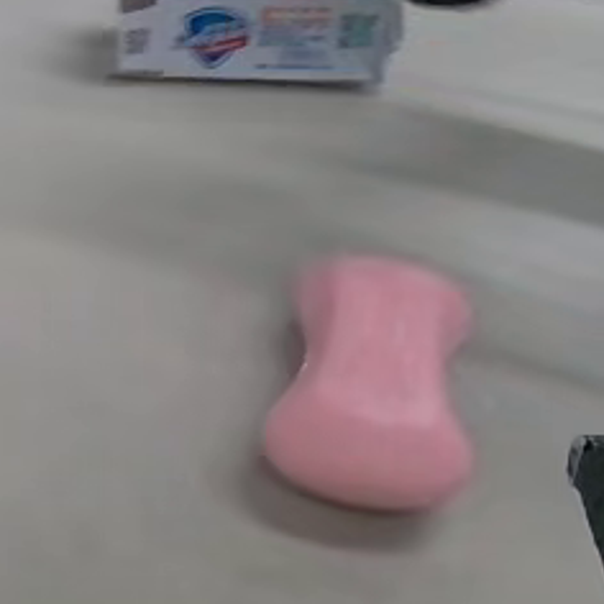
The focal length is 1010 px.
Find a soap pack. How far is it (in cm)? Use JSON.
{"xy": [257, 11], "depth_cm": 42.3}
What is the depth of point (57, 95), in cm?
45.0
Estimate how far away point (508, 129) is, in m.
0.45
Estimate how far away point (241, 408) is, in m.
0.28
